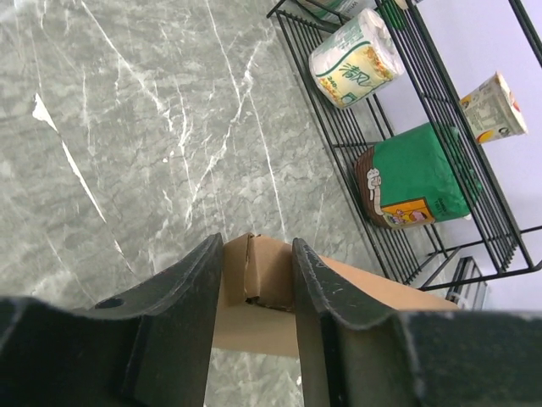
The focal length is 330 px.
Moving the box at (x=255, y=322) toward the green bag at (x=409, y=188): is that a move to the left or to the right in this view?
Right.
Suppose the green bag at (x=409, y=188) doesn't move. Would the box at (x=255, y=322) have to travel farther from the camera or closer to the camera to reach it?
Farther.
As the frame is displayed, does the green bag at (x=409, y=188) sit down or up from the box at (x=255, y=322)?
Up.
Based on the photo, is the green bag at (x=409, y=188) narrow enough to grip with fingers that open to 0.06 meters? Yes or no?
No.
